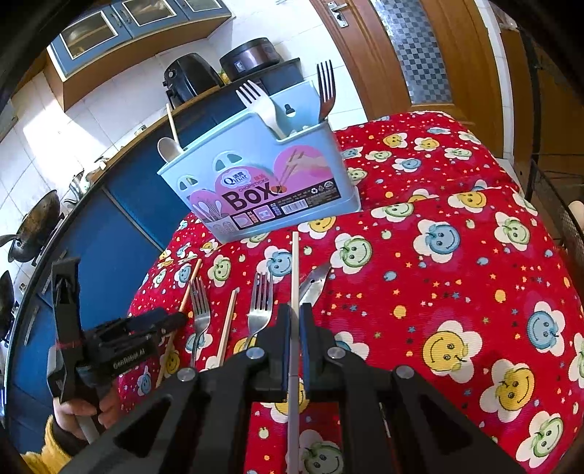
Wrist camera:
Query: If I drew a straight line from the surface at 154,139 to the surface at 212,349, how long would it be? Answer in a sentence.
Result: The 3D distance between the surface at 154,139 and the surface at 212,349 comes to 67.5 centimeters.
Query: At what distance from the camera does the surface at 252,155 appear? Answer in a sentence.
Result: The scene depth at the surface at 252,155 is 18.2 centimeters.
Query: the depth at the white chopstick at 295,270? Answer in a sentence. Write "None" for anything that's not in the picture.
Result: The distance between the camera and the white chopstick at 295,270 comes out to 15.4 centimeters.
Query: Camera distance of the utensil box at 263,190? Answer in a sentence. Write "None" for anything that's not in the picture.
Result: The camera sees the utensil box at 263,190 at a depth of 21.0 centimeters.
